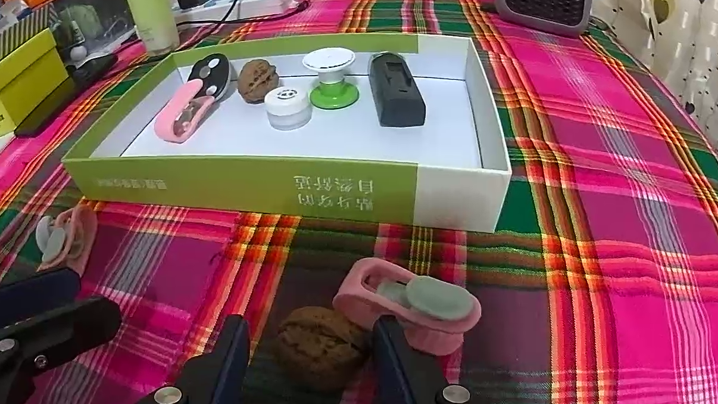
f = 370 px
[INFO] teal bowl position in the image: not in frame
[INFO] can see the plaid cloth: yes
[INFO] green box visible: yes
